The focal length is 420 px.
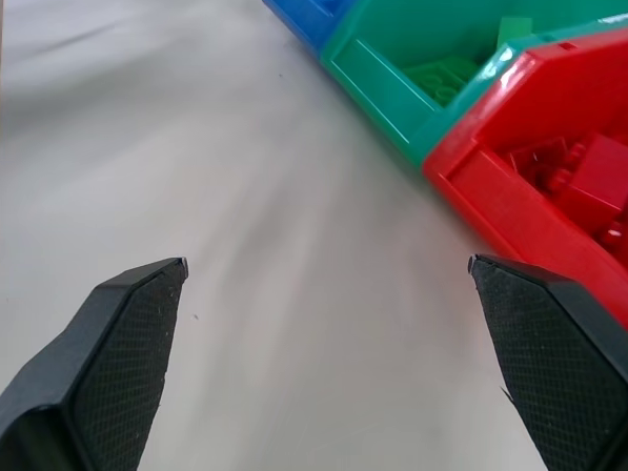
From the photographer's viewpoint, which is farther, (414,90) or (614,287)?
(414,90)

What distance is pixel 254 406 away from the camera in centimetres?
16.1

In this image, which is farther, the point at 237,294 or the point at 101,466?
the point at 237,294

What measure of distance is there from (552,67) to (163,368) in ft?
0.619

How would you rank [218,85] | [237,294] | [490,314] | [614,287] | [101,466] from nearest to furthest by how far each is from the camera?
[101,466] → [490,314] → [614,287] → [237,294] → [218,85]

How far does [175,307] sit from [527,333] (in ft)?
0.243

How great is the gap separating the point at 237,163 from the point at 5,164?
0.140m

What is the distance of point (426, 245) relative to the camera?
0.211m

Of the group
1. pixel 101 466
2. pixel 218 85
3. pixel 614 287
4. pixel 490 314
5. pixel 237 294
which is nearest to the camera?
pixel 101 466

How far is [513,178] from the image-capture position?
176 millimetres

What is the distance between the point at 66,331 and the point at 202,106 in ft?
0.856

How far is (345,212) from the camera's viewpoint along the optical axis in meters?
0.228

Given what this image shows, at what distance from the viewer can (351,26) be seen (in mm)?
253

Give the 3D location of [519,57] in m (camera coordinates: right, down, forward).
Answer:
(0.089, -0.077, 0.178)

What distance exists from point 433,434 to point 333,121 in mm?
203

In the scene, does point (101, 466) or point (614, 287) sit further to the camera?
point (614, 287)

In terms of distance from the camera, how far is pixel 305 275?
20.1 cm

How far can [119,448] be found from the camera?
0.065 meters

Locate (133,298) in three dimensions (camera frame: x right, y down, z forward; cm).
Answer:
(-3.2, 1.1, 7.2)

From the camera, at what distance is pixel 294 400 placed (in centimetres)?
16.2

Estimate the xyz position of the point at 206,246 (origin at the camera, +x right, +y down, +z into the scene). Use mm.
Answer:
(-55, 6, 214)

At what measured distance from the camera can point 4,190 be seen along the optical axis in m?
0.234

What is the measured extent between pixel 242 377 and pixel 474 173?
13.4cm
